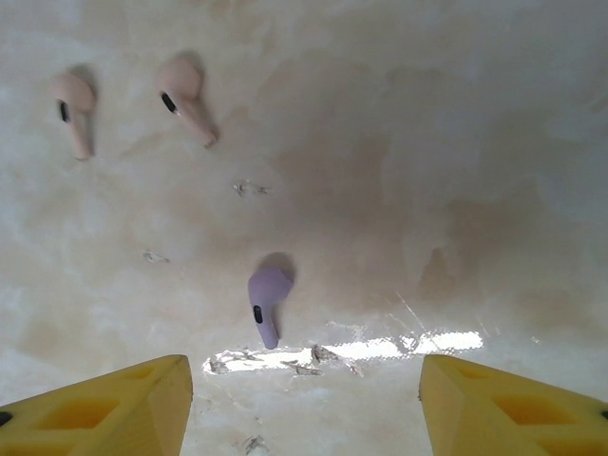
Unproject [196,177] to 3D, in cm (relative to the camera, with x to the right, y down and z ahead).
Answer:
(-4.3, -2.2, 14.8)

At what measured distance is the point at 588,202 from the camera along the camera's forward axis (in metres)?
0.12

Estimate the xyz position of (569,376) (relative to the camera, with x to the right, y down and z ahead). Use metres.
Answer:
(0.094, 0.051, 0.130)

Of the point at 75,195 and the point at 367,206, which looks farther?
the point at 75,195

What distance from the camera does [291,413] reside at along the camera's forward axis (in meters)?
0.16

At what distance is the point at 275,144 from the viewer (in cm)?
14.0

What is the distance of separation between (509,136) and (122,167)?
147mm

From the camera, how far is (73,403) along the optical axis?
0.07 m

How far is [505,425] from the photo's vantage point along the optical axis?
2.37 inches

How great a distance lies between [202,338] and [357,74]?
0.12m

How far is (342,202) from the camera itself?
0.14 metres

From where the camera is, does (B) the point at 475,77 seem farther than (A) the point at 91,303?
No

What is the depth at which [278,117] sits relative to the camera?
5.42 inches

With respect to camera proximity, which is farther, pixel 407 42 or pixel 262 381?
pixel 262 381

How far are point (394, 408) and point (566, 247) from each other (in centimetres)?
8.6

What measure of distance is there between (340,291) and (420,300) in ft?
0.10

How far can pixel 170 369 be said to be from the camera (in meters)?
0.08
